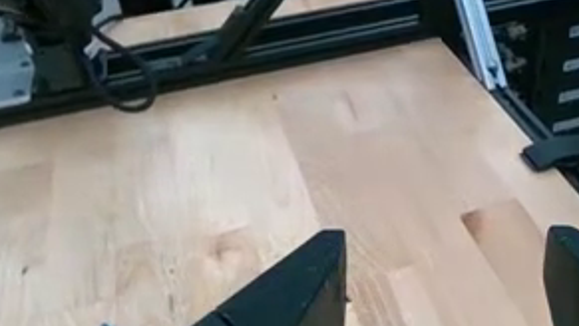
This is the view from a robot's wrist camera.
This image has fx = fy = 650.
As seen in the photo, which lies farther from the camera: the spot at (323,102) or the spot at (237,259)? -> The spot at (323,102).
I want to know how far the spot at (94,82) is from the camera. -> 603 mm.
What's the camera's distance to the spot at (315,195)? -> 483 mm.
